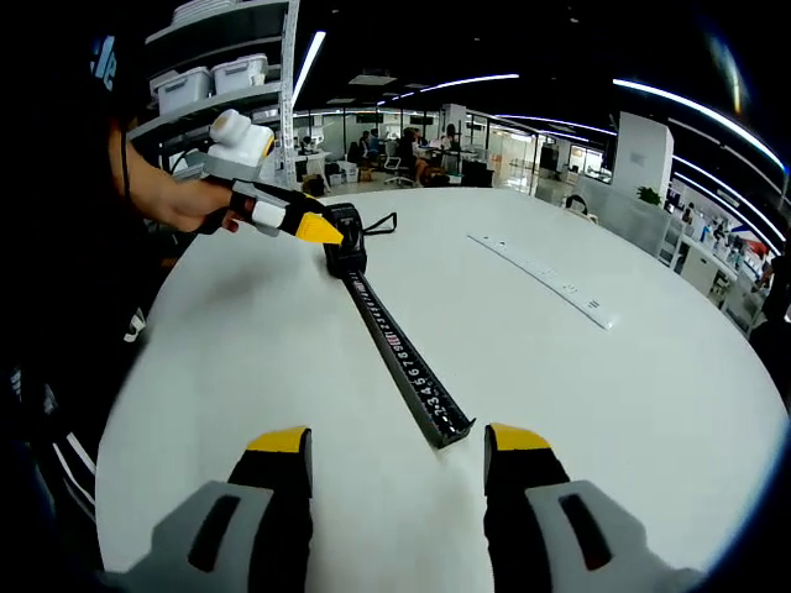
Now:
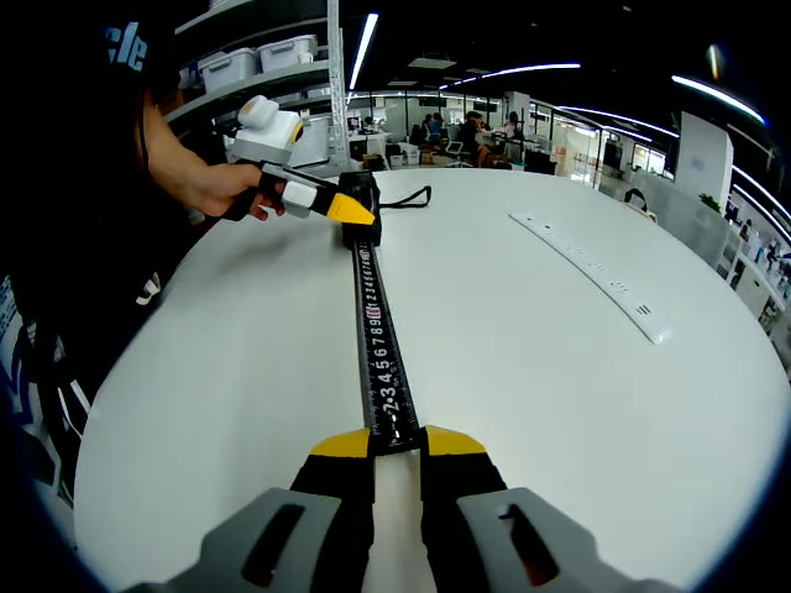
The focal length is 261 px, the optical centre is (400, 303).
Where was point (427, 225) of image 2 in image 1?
[397, 250]
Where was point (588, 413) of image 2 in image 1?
[567, 386]
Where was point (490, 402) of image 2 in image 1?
[496, 389]
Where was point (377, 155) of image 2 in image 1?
[317, 174]
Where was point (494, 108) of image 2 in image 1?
[431, 120]
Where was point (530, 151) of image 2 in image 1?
[467, 161]
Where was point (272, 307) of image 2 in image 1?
[284, 339]
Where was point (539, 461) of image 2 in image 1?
[542, 424]
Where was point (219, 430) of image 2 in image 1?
hidden
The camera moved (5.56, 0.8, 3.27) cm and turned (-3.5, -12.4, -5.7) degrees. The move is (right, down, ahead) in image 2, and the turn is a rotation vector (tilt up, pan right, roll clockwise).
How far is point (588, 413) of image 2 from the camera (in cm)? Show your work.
Match in image 1: (567, 386)
Lens distortion: too large to triangulate
Depth by eye ≈ 12.4 cm
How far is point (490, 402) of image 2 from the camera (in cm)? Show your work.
Match in image 1: (496, 389)
Lens distortion: too large to triangulate
Depth by eye ≈ 14.2 cm
